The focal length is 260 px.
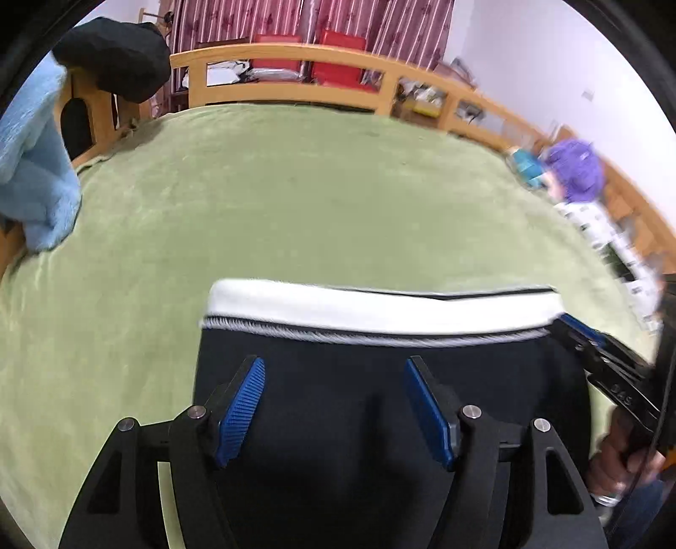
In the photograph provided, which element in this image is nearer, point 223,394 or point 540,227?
point 223,394

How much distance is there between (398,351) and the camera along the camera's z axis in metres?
0.169

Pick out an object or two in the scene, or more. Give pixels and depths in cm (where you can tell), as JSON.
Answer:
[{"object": "wooden rail", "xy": [295, 55]}, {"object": "black pants", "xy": [338, 362], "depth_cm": 16.1}, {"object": "purple plush", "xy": [574, 168]}, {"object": "green blanket", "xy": [295, 190], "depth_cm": 38.2}]

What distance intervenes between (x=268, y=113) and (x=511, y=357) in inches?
32.11

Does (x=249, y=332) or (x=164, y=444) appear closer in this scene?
(x=164, y=444)

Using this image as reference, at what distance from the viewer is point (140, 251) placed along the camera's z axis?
25.5cm

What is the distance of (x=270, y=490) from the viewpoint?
108 millimetres

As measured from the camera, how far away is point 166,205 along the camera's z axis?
316 mm

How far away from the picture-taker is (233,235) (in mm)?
295

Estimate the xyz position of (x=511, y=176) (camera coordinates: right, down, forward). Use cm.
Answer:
(72.0, -47.3, 79.6)

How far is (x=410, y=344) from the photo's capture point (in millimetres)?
173

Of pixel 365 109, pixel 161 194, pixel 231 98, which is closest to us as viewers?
pixel 161 194

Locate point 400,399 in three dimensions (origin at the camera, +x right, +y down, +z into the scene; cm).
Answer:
(4.2, 6.6, 15.0)

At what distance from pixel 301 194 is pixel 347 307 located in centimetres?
26.1

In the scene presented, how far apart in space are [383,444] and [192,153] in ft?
1.928

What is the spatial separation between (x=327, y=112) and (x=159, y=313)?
796 millimetres

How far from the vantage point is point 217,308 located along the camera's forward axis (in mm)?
175

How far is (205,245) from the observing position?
27.7 centimetres
